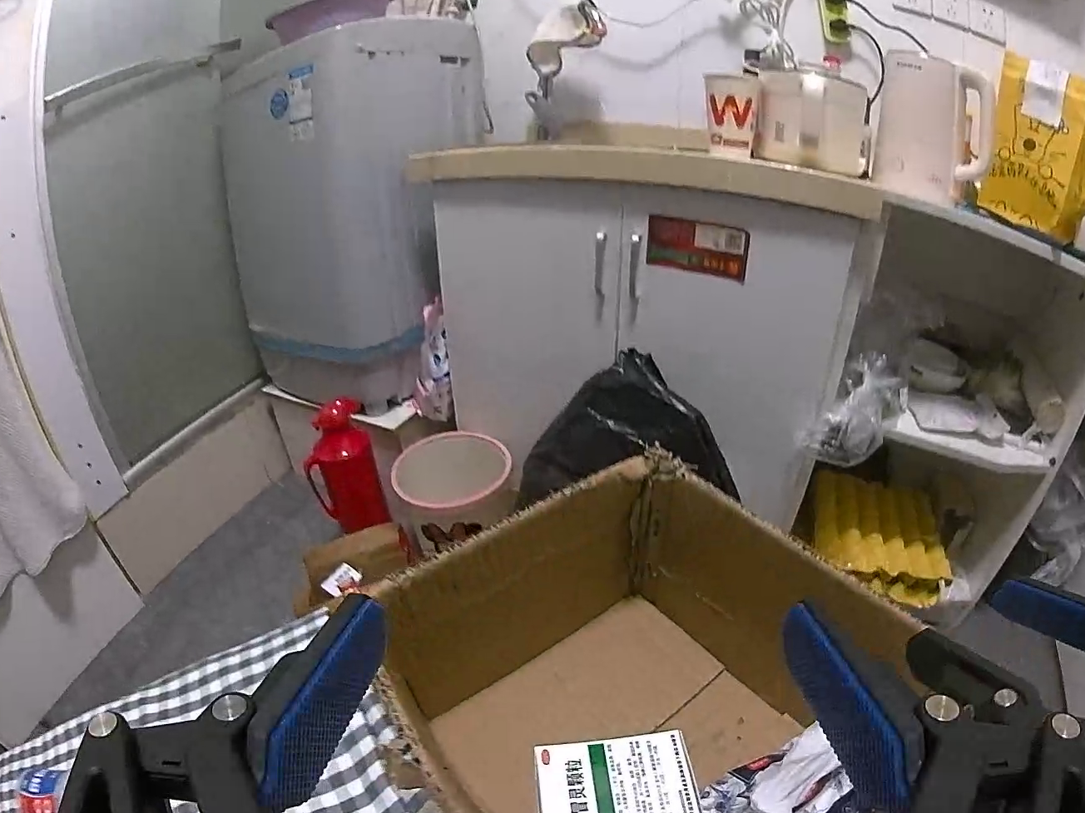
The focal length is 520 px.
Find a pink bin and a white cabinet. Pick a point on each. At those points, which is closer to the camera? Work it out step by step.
Pink bin: pixel (450, 484), depth ≈ 98.2 cm
White cabinet: pixel (644, 288), depth ≈ 74.1 cm
Compare the depths: 74.1 < 98.2
Closer: white cabinet
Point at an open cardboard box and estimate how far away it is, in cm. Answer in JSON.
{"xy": [521, 596], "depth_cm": 32.4}
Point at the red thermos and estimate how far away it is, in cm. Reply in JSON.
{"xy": [344, 463], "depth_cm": 90.7}
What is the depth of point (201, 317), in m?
0.935
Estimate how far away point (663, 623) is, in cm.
40.2
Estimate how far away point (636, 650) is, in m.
0.382
